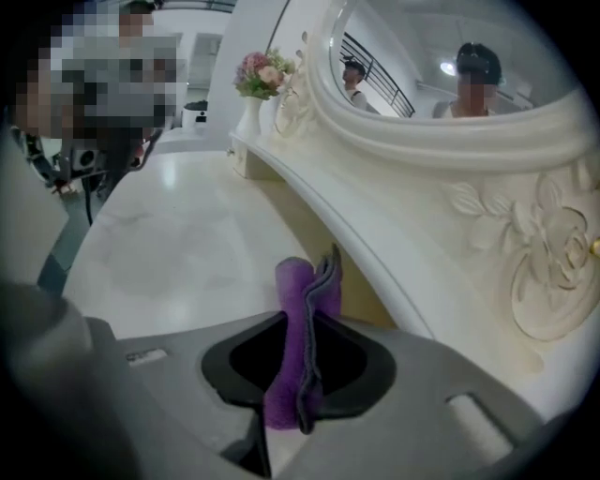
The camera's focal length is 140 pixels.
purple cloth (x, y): 292,291
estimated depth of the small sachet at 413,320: Not in the image
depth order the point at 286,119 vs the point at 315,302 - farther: The point at 286,119
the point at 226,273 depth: 137 millimetres
